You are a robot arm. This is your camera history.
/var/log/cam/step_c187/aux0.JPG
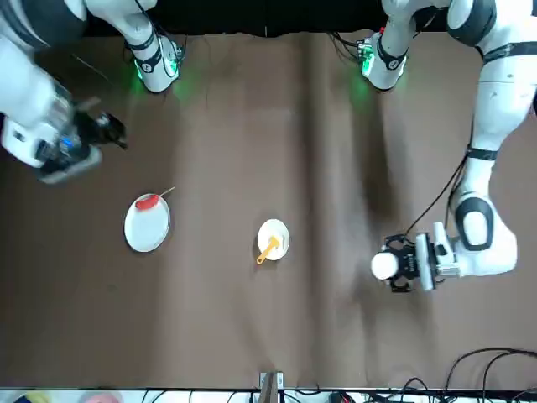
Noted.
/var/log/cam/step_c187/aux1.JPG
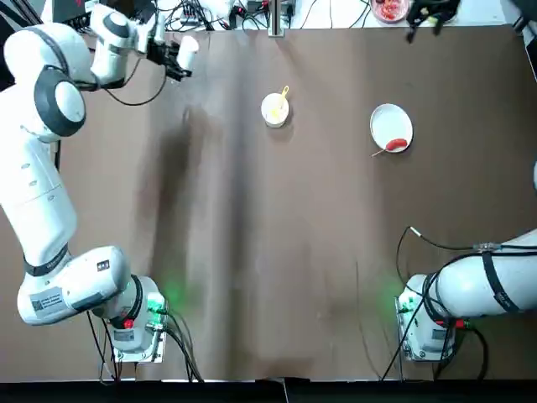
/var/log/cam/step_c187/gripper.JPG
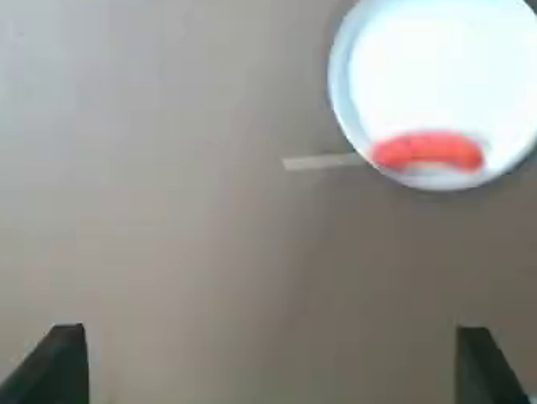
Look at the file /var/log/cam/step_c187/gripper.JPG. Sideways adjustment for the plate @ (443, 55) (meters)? right by 0.120
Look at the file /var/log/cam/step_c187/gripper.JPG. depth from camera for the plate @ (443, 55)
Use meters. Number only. 0.532
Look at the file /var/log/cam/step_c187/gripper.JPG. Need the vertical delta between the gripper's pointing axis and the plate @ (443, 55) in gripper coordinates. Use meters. up by 0.059
